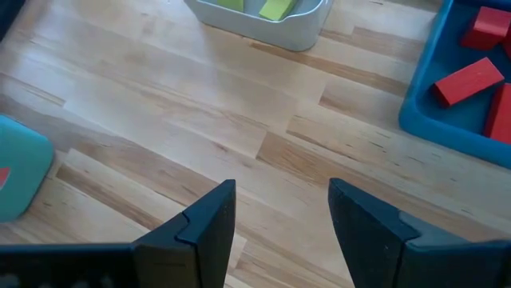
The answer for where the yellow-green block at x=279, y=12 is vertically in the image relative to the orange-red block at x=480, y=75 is up.
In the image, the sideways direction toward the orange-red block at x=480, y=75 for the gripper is right.
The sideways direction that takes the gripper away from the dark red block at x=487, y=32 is left.
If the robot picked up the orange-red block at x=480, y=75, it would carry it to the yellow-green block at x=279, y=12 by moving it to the left in the frame.
